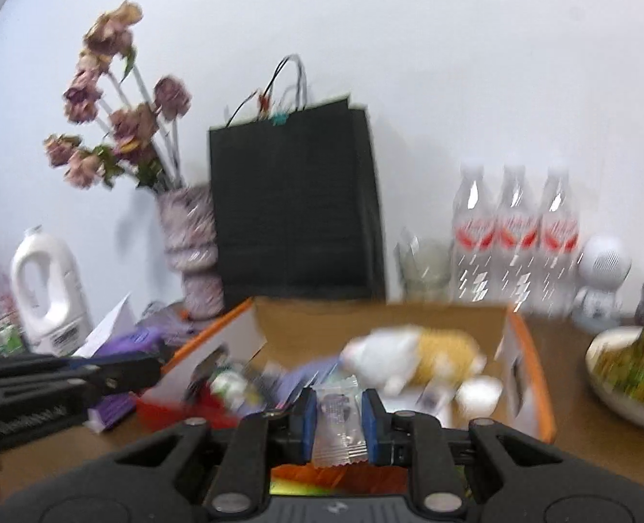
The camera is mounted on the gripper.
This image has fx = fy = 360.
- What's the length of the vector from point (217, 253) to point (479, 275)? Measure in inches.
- Point (479, 275) lies at a distance from point (217, 253) of about 16.1 in.
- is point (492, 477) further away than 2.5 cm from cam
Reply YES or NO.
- YES
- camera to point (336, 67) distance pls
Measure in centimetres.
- The z-distance from the camera to point (336, 67) is 53.8 cm.
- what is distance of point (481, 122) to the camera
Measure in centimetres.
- From where the picture was taken, point (481, 122) is about 47.5 cm away.
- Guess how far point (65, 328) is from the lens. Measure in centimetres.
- The z-distance from the camera to point (65, 328) is 43.9 cm.
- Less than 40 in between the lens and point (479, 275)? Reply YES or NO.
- YES
